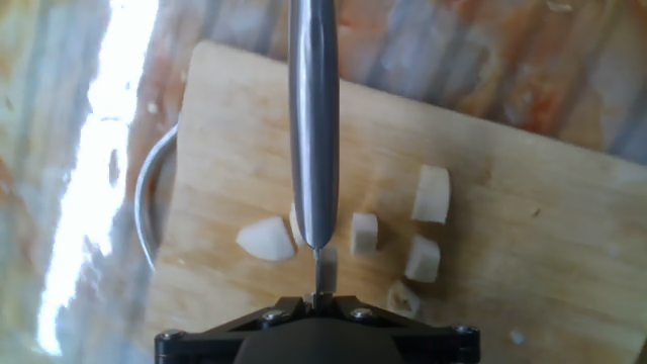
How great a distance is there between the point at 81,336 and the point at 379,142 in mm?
304

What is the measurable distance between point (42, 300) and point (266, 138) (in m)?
0.252

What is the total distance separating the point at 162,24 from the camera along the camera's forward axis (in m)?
0.318

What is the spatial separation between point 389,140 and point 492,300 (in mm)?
128

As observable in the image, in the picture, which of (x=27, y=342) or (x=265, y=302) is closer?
(x=265, y=302)

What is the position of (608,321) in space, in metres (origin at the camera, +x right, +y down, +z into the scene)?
(0.182, 0.092, 0.296)

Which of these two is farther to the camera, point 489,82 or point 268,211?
point 268,211

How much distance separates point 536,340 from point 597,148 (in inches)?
5.20

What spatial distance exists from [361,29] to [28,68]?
0.249m

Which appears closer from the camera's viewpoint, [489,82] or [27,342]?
[489,82]

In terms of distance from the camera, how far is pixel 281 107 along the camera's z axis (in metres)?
0.301

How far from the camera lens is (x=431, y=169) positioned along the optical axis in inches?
11.45

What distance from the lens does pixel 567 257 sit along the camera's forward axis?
0.291 meters

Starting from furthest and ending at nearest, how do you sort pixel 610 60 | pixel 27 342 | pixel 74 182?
pixel 27 342, pixel 74 182, pixel 610 60

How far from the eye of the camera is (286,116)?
0.990 ft

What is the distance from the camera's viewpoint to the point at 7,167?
0.364 meters

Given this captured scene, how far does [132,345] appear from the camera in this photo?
15.04 inches

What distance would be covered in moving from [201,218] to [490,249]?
0.656 feet

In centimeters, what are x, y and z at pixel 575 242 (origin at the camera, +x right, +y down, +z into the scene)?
(15.7, 4.0, 28.8)

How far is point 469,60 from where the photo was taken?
293 mm

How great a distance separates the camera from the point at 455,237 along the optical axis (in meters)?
0.300

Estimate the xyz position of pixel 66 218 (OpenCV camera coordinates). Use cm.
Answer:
(-20.8, 3.3, 36.6)

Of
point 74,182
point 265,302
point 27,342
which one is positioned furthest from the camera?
point 27,342
